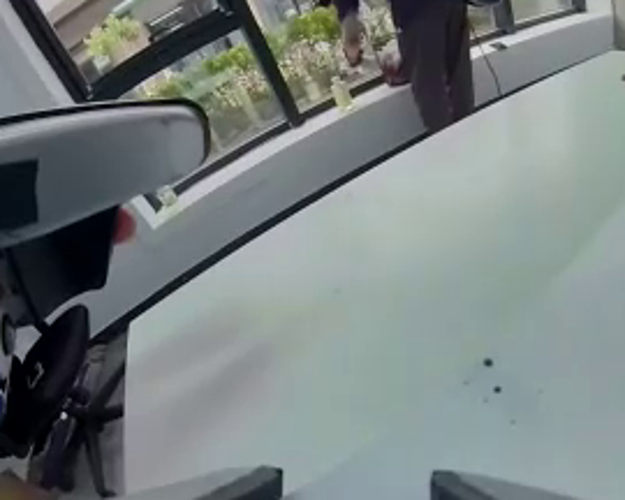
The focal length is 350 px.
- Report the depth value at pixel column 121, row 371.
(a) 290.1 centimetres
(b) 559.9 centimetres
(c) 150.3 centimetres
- c
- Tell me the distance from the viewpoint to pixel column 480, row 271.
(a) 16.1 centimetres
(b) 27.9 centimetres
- a
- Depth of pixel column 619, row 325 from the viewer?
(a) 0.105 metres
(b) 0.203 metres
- a
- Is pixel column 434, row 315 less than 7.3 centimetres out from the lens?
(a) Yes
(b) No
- b
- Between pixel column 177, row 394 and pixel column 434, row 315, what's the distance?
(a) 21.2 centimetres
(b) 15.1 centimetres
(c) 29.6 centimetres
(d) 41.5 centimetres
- b
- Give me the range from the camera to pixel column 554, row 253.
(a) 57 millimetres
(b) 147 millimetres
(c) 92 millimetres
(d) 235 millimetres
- b
